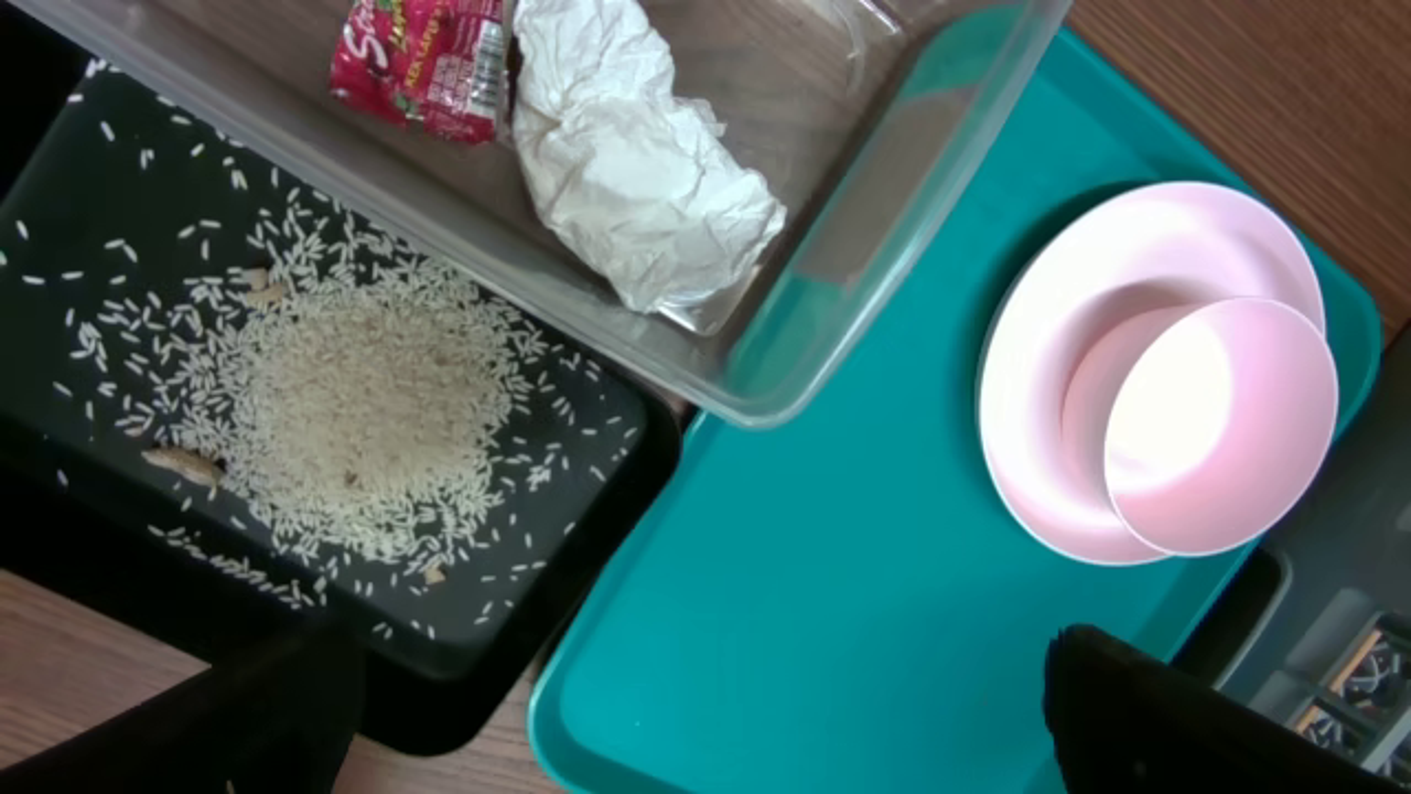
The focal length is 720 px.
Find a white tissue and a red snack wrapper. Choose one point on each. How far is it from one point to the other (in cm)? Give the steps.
White tissue: at (649, 199), depth ~ 25.5 cm
Red snack wrapper: at (419, 58), depth ~ 25.8 cm
Gap in the image plane ~ 9.9 cm
Depth gap = 25.8 - 25.5 = 0.3 cm
Straight-line distance = sqrt(gap in the image plane**2 + depth gap**2) = sqrt(9.9**2 + 0.3**2) = 9.9 cm
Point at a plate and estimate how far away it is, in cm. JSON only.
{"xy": [1178, 243], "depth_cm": 33.8}
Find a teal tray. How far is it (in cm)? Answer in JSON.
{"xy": [830, 605], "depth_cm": 36.2}
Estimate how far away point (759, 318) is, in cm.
30.6
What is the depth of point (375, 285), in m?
0.287
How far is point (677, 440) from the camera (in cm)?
31.2
